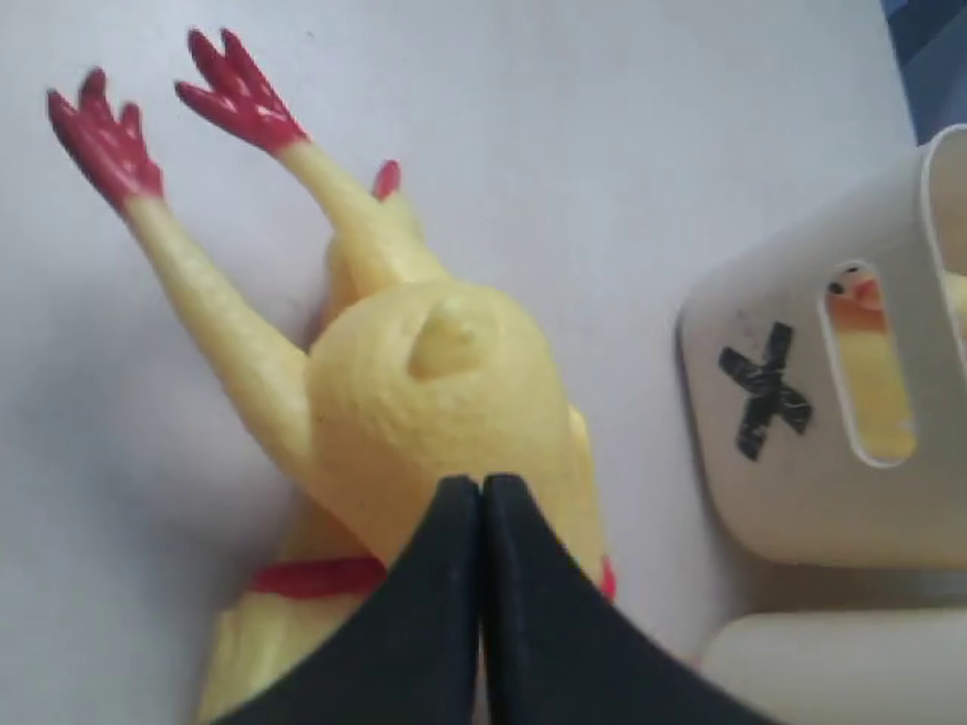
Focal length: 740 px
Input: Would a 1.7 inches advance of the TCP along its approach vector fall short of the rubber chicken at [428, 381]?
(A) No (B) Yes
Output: B
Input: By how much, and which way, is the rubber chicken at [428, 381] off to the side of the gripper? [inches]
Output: left: 0.5 inches
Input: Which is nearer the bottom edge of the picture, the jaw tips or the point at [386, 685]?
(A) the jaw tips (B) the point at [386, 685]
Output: B
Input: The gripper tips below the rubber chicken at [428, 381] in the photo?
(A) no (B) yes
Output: B
